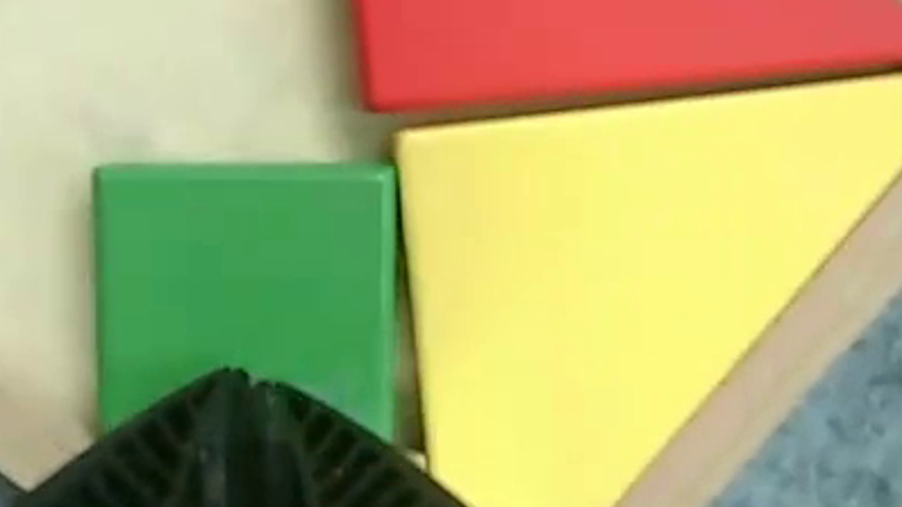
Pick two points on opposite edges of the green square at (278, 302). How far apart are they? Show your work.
Physical span ≈ 3.5 cm
Edge pixels: (96, 302), (396, 302)
Span in the image = 396 − 96 = 300 px
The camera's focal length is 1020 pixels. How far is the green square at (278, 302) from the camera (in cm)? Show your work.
Depth = focal length × physical span ÷ span in the image = 1020 × 3.5 ÷ 300 = 11.9 cm
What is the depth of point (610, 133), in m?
0.118
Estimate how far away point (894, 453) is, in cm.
13.3
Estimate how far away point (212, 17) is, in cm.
12.2
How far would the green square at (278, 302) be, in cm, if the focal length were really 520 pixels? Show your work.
Depth = focal length × physical span ÷ span in the image = 520 × 3.5 ÷ 300 = 6.1 cm
